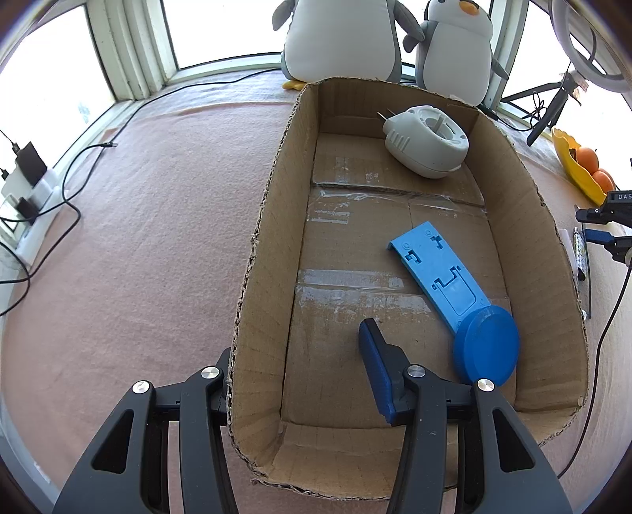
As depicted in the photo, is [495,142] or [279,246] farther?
[495,142]

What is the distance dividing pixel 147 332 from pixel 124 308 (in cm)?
3.2

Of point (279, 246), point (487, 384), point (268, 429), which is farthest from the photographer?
point (279, 246)

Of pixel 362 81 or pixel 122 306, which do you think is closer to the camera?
pixel 122 306

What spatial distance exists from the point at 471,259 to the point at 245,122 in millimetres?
266

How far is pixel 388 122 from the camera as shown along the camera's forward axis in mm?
168

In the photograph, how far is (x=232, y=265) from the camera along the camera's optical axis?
0.15 metres

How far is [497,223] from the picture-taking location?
0.15m

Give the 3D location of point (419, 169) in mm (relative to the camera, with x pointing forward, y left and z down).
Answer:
(165, -83, -72)

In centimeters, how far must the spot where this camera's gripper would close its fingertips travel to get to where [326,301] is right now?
1.6

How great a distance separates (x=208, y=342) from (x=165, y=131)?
29.1cm

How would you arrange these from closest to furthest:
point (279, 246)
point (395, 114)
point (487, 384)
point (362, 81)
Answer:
1. point (487, 384)
2. point (279, 246)
3. point (362, 81)
4. point (395, 114)

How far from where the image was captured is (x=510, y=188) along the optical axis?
5.39 inches

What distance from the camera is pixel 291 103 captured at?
262mm

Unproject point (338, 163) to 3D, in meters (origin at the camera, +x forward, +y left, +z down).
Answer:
(0.189, -0.021, -0.082)

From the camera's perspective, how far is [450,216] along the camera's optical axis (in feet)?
0.55

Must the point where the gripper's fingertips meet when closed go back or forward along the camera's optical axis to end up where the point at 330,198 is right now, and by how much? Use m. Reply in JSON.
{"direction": "forward", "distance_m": 0.043}

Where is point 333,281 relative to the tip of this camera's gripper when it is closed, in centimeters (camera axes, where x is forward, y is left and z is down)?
(1.2, -1.3, -2.4)

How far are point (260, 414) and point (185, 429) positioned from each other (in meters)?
0.04

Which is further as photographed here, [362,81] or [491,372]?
[362,81]

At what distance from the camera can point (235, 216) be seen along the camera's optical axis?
0.17m

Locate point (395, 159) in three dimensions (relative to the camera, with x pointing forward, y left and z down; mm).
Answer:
(183, -70, -87)

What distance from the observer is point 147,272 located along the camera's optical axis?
151 millimetres

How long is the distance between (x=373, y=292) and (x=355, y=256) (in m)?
0.03

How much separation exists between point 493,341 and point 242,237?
173mm

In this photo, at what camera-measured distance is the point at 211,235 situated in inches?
6.50

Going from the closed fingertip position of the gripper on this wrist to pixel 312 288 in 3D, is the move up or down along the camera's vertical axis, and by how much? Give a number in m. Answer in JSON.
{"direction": "up", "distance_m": 0.020}
